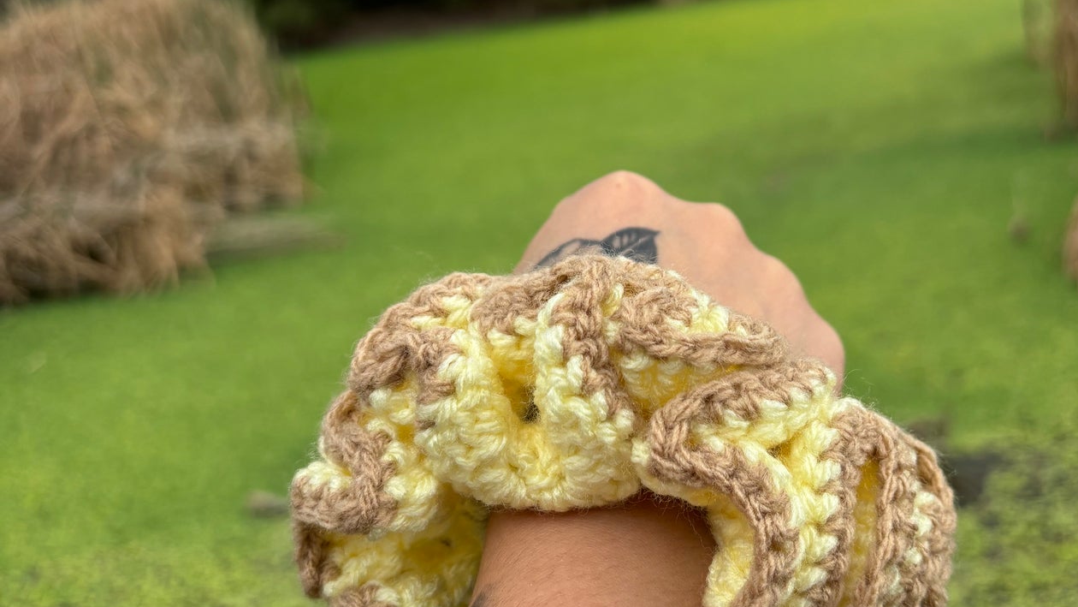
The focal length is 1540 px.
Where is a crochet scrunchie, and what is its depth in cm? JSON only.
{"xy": [608, 439], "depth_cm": 31.9}
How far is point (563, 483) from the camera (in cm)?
32.8
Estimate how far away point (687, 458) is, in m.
0.306
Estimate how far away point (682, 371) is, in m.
0.323
